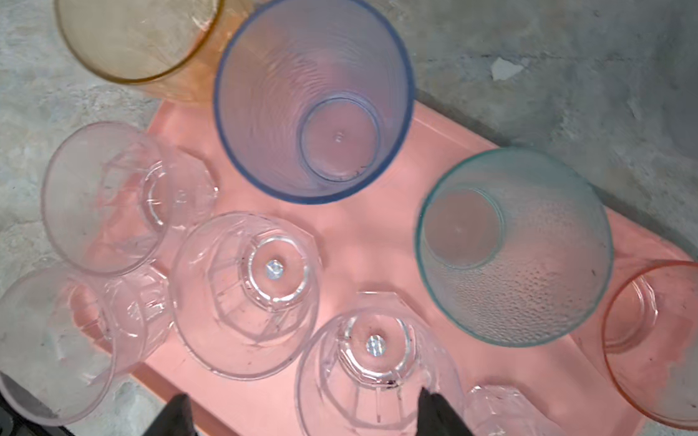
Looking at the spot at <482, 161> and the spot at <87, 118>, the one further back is the spot at <87, 118>.
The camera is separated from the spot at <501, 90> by 12 inches.
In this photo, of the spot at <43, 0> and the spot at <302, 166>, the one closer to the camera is the spot at <302, 166>.
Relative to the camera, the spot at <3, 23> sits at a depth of 13 inches.
